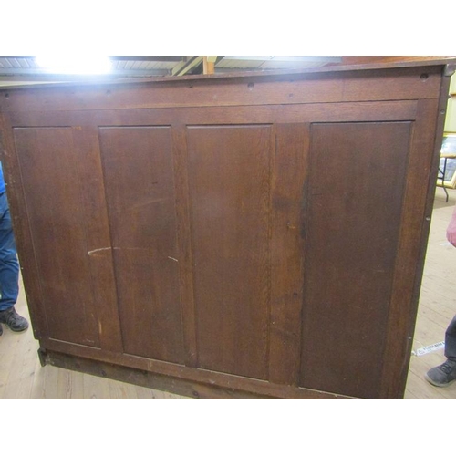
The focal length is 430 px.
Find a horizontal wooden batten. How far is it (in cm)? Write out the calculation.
Pixel: (226, 114)
Edges: (13, 119), (415, 111)
Span in the image = sqrt((415 - 13)**2 + (119 - 111)**2) = 402 px
Actual span ~ 141.4 cm
Distance = focal length * actual span / span in the image = 430 * 141.4 / 402 = 151.2 cm
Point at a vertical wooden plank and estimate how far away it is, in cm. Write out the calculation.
Pixel: (411, 250)
Edges: (392, 395), (430, 102)
Span in the image = sqrt((430 - 392)**2 + (395 - 102)**2) = 295 px
Actual span ~ 100.4 cm
Distance = focal length * actual span / span in the image = 430 * 100.4 / 295 = 146.3 cm
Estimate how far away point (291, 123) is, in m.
1.481
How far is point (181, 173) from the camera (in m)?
1.608
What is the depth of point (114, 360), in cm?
189.7
